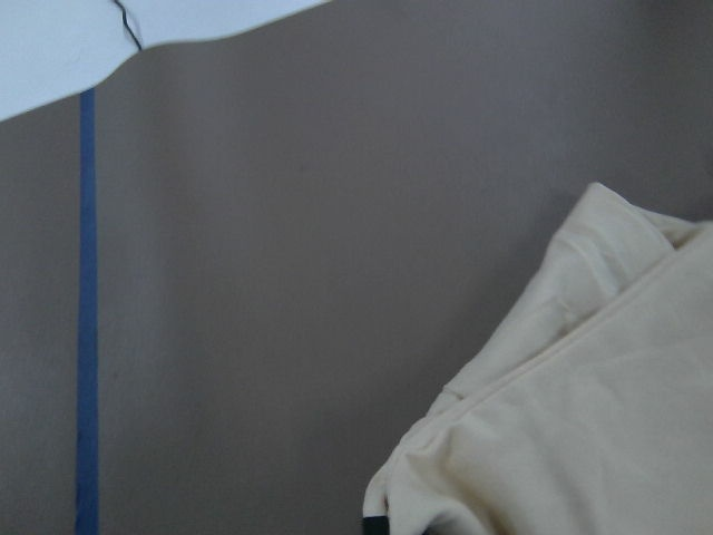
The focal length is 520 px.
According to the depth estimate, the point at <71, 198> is 12 in from the camera.
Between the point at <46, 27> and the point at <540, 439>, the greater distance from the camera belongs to the point at <46, 27>.
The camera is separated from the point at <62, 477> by 9 in.
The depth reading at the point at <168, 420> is 9 in.
